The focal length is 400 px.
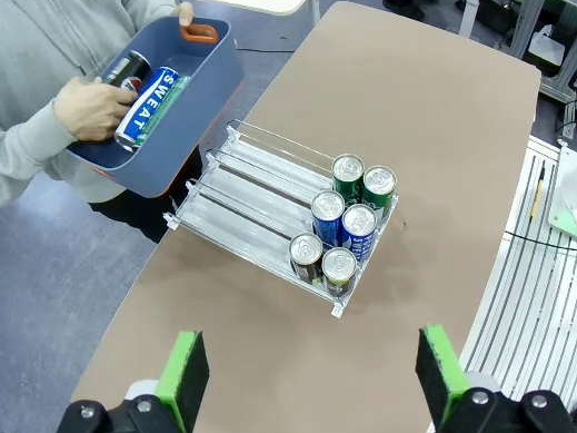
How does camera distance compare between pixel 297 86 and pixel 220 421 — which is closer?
pixel 220 421

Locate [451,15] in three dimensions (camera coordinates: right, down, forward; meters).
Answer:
(1.043, -1.306, 2.211)

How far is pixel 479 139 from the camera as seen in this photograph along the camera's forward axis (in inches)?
30.69

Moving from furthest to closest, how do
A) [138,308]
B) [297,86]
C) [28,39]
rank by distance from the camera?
1. [297,86]
2. [138,308]
3. [28,39]

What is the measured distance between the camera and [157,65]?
2.196 feet

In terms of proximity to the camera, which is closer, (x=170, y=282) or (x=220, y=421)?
(x=220, y=421)

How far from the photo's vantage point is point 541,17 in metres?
1.724

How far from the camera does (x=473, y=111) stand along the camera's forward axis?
2.658 feet

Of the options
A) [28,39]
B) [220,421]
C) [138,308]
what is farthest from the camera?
[138,308]

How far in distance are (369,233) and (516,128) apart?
0.492 meters

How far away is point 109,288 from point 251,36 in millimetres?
1648

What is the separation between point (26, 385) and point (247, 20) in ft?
7.979

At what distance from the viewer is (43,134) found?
48.9cm

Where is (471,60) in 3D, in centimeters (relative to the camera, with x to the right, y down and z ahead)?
(45.4, -38.9, 87.3)

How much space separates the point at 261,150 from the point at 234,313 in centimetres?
33.5

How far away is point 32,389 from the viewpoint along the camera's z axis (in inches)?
59.50

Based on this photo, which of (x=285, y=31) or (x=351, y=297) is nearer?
(x=351, y=297)

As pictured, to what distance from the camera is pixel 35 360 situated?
1.572 meters

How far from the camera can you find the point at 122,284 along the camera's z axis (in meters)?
1.697

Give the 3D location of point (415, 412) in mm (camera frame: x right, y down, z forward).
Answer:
(206, 326, 587)

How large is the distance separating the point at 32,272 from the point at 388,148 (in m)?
1.874

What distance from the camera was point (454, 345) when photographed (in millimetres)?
621

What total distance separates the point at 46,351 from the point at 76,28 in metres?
1.619
